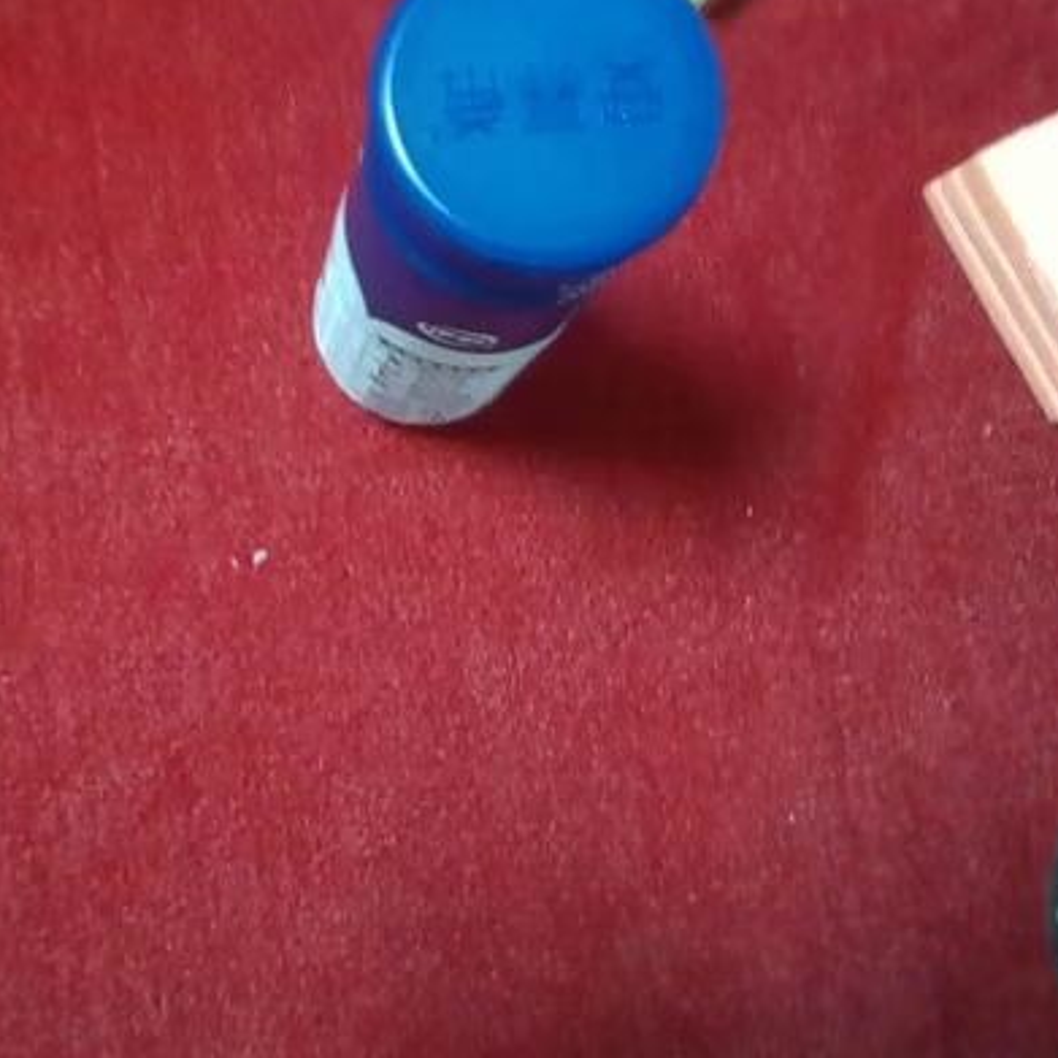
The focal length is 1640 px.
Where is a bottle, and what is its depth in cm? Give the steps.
Pixel: (545, 96)
Opposite edges: (376, 54), (600, 278)
Apparent size = sqrt((600 - 376)**2 + (278 - 54)**2) = 317 px
Physical size ~ 4.4 cm
Depth = focal length * physical size / apparent size = 1640 * 4.4 / 317 = 22.8 cm
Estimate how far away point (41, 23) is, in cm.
40.9
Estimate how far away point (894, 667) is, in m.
0.40
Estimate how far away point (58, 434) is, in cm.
39.4
